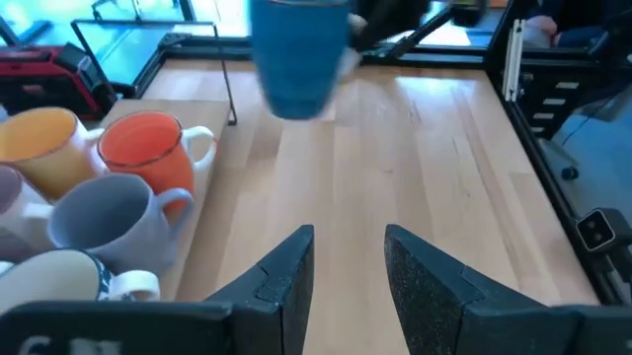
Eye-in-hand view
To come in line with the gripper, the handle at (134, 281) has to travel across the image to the right.
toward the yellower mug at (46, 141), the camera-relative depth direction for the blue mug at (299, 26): farther
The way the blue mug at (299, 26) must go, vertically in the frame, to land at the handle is down.
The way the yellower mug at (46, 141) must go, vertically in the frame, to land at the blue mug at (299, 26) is up.
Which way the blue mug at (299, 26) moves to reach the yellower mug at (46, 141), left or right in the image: left.
